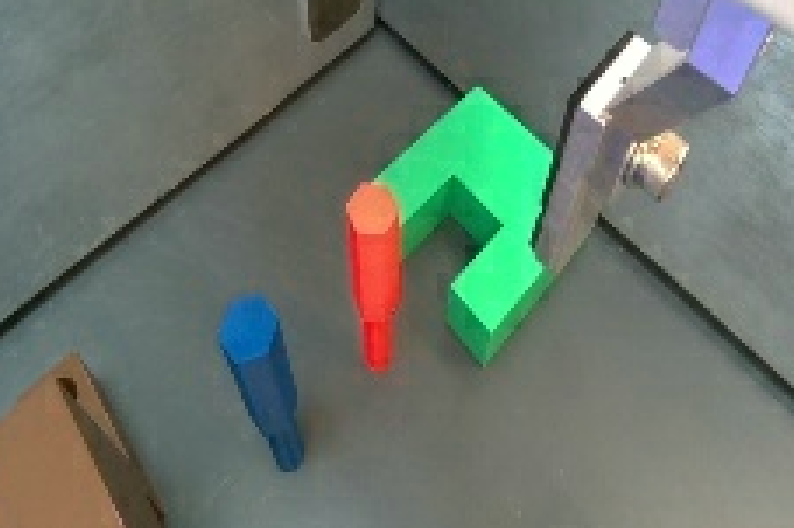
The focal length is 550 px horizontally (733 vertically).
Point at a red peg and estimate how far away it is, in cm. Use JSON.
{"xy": [379, 277], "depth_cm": 24.3}
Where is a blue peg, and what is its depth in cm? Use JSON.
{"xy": [264, 382], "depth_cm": 21.1}
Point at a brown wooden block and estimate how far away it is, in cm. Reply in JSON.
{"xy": [85, 522], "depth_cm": 17.1}
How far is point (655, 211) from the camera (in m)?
0.330
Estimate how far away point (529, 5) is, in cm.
37.1
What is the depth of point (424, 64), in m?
0.421
